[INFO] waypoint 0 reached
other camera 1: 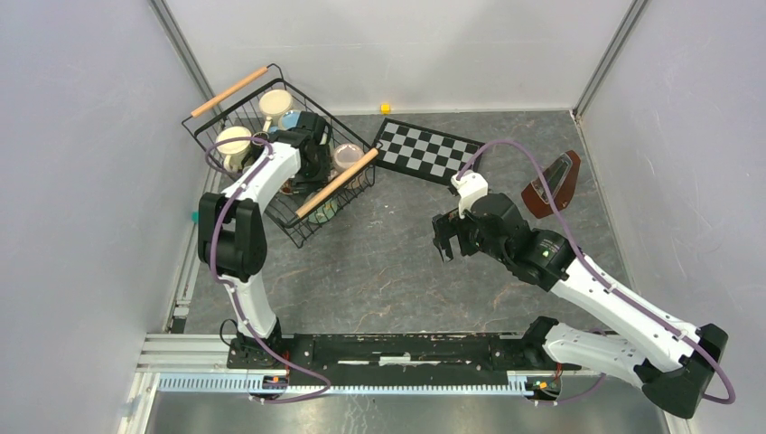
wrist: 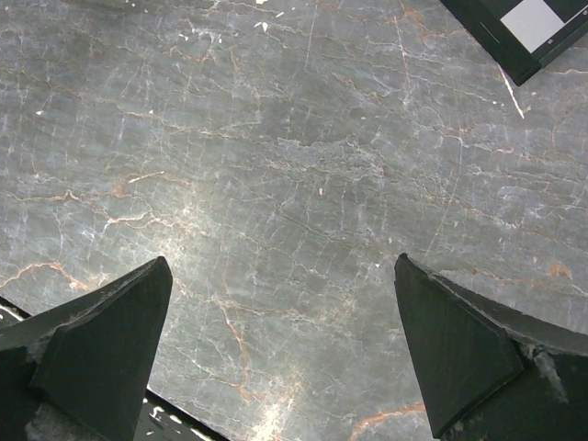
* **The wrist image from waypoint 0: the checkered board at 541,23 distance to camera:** 314 mm
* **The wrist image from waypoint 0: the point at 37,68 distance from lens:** 362 mm
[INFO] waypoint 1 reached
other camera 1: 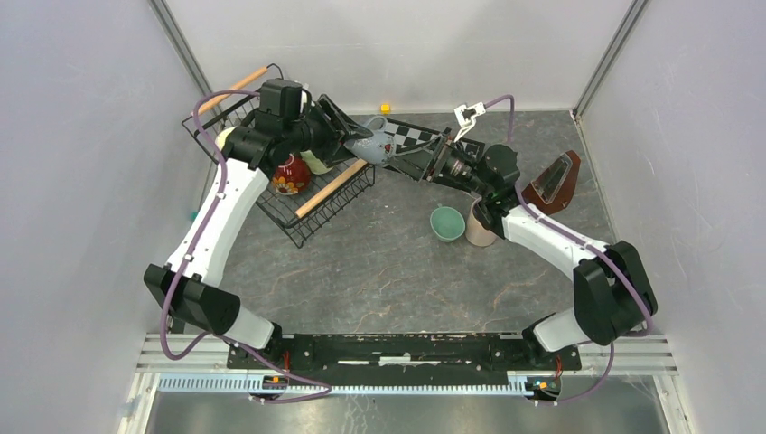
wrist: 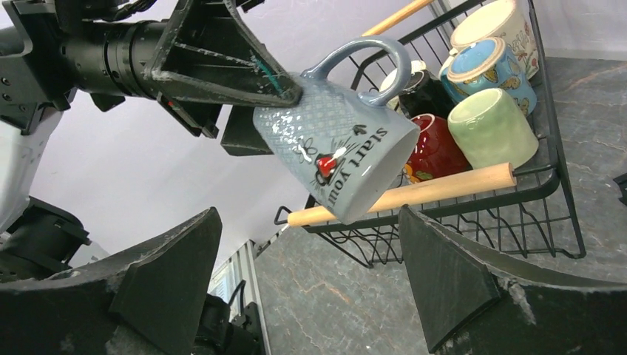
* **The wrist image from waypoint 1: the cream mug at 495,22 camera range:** 473 mm
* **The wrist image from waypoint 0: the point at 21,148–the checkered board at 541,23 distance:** 456 mm
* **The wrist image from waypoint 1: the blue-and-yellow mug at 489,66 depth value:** 423 mm
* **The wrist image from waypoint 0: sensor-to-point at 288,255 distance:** 345 mm
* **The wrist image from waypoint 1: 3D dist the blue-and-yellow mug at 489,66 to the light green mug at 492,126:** 91 mm
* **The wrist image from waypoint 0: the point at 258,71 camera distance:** 356 mm
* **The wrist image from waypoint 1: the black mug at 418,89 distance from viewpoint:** 518 mm
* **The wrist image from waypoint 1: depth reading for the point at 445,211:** 307 mm
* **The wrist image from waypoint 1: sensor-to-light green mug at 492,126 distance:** 392 mm
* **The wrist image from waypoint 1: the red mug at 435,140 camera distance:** 464 mm
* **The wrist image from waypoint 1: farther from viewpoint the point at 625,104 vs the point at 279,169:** the point at 279,169
